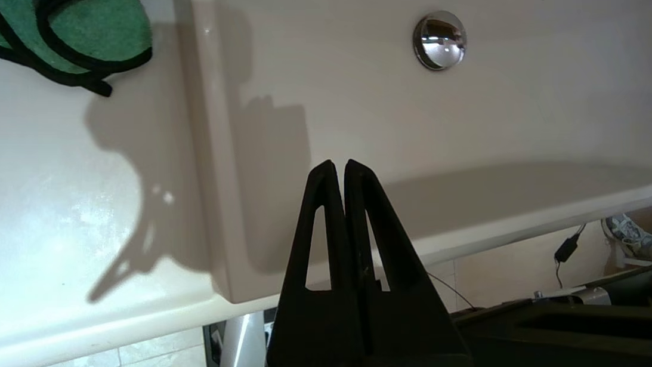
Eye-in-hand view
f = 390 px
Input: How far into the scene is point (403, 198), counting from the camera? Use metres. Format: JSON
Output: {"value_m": 0.415}
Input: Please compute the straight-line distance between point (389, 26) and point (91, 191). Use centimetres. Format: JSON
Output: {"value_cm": 34.6}
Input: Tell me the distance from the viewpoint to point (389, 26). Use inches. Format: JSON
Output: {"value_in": 17.3}
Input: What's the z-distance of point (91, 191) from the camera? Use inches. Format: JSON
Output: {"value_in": 10.7}
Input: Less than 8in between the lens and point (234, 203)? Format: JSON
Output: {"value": false}
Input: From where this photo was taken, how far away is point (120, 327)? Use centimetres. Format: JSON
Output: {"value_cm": 28.2}
